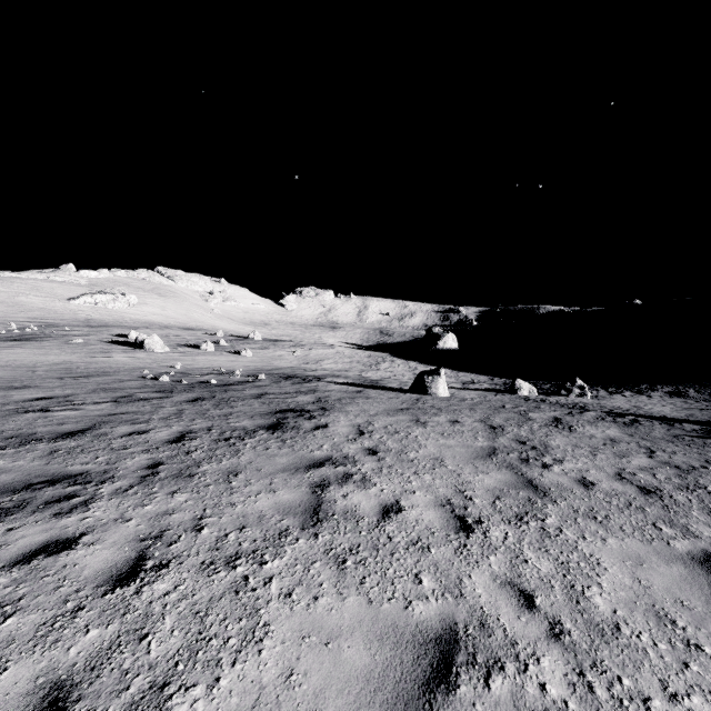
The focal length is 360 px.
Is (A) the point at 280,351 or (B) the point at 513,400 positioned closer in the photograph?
(B) the point at 513,400

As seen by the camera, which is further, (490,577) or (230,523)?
(230,523)

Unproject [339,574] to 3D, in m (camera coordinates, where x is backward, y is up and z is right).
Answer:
(-3.86, -2.38, -0.17)

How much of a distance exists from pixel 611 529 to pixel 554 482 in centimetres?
153

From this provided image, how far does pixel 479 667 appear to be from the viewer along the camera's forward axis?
116 inches

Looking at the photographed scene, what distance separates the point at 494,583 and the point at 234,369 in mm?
19206

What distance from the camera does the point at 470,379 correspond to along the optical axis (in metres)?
29.8

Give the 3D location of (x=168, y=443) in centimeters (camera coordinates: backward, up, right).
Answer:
(-723, -180, -381)

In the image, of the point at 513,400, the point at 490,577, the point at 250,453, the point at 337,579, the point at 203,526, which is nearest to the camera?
the point at 337,579

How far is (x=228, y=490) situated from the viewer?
5.46m

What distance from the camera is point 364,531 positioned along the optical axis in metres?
4.70

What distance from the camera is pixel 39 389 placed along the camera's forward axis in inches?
453

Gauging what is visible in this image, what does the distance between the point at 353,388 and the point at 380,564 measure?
12.7m

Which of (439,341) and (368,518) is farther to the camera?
(439,341)

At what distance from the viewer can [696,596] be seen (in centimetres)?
402

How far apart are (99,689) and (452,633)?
2.81 metres

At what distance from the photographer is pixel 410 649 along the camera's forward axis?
3059mm

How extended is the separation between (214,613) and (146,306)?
77.9 m

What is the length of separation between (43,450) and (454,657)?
739 cm

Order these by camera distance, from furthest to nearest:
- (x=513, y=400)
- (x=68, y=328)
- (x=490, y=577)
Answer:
(x=68, y=328) > (x=513, y=400) > (x=490, y=577)

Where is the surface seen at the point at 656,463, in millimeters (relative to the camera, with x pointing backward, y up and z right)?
(-8094, -2466, 6842)

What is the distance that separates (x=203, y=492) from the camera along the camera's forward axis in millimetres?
5344

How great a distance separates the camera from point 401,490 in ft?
19.6
